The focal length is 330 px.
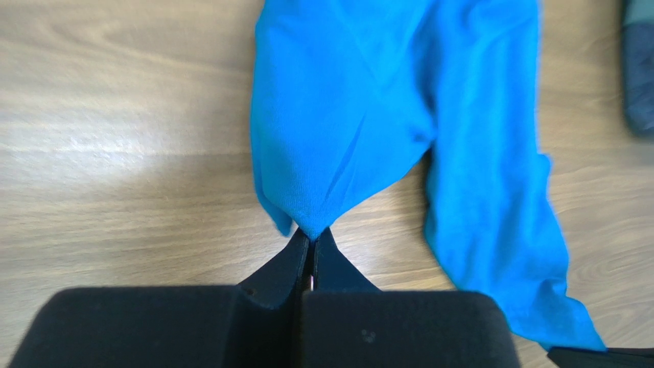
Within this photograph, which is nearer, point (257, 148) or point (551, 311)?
point (257, 148)

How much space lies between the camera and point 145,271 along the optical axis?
19.8 cm

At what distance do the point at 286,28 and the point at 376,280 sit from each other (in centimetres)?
19.9

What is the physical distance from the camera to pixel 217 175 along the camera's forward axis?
0.215m

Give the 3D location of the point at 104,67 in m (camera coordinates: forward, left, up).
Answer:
(0.185, 0.126, 0.068)

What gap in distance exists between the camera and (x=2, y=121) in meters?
0.167

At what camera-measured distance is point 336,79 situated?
226mm

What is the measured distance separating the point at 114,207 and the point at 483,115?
286 millimetres

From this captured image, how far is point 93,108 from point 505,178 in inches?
12.40

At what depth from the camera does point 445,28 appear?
269mm

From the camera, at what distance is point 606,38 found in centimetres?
40.9

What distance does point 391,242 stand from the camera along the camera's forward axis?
0.277 m

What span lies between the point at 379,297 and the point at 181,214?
0.650 ft

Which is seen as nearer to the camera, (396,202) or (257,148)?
(257,148)

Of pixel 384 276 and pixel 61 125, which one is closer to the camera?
pixel 61 125

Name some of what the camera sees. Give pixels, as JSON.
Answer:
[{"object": "cloth", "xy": [360, 115]}]

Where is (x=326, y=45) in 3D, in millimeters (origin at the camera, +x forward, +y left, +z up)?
(224, 1, 97)

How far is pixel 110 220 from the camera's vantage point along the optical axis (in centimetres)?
19.0
